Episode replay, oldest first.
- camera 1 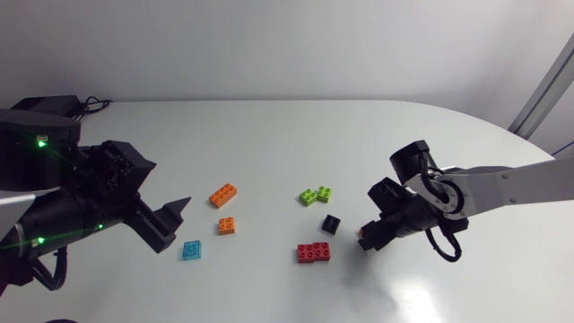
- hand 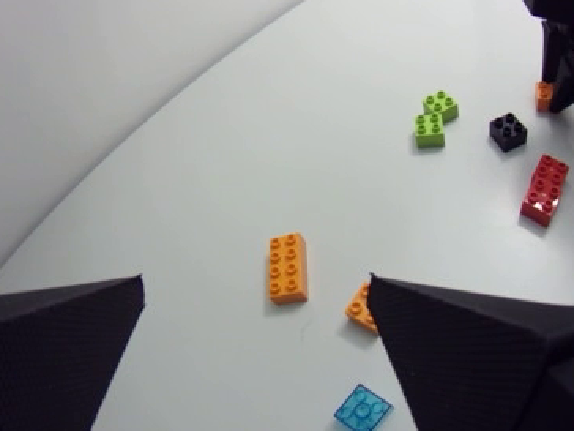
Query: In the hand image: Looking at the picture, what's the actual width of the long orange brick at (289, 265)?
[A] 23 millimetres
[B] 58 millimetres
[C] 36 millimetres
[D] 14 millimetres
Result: [C] 36 millimetres
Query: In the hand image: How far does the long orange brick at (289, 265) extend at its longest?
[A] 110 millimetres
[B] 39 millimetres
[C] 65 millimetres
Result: [C] 65 millimetres
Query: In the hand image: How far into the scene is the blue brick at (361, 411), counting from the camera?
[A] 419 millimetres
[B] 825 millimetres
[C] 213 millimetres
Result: [C] 213 millimetres
